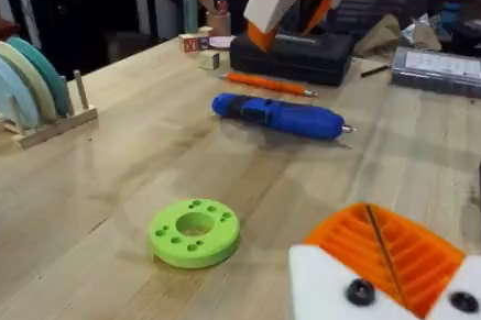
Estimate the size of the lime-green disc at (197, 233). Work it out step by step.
Actual size ≈ 8.5 cm
Opposite edges: (149, 233), (238, 233)
Size in the image = 238 - 149 = 89 px
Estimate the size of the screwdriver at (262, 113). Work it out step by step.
Actual size ≈ 22.2 cm
Opposite edges: (213, 105), (353, 128)
Size in the image = √((353 - 213)² + (128 - 105)²) = 142 px
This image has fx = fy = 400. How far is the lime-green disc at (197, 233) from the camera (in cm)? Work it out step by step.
Depth = focal length × actual size / size in the image = 400 × 8.5 / 89 = 38.2 cm
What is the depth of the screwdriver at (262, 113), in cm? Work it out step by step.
Depth = focal length × actual size / size in the image = 400 × 22.2 / 142 = 62.5 cm
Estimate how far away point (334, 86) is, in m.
0.786
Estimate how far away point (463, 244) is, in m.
0.430
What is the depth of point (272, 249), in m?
0.405
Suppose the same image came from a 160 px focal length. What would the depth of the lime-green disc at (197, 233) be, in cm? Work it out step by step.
Depth = focal length × actual size / size in the image = 160 × 8.5 / 89 = 15.3 cm
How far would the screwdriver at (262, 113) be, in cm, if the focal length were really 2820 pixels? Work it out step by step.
Depth = focal length × actual size / size in the image = 2820 × 22.2 / 142 = 440.9 cm
